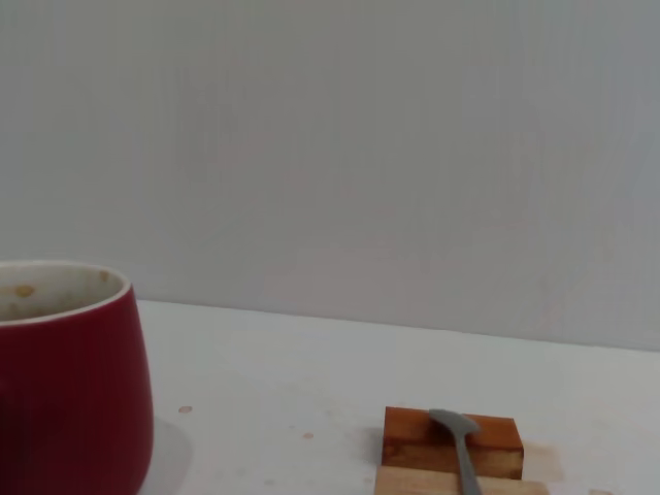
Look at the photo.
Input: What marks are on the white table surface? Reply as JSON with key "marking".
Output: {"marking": "small brownish spots"}
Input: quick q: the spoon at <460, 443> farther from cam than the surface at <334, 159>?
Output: no
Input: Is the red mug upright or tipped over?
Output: The red mug is upright.
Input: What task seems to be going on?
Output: Possibly handling a spoon and mug
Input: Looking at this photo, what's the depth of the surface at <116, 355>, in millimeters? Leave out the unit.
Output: 220
